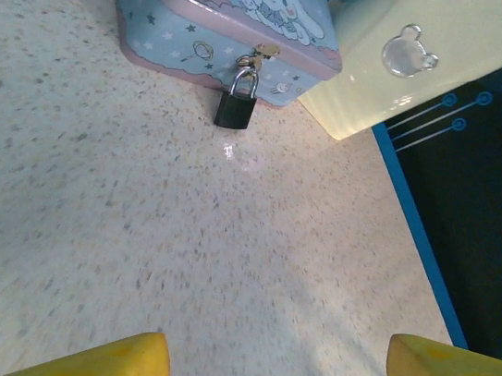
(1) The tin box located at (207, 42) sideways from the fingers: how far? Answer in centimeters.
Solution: left: 5.0
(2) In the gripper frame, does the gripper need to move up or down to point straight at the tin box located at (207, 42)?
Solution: up
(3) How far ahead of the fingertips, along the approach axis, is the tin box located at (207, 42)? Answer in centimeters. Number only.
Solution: 21.2
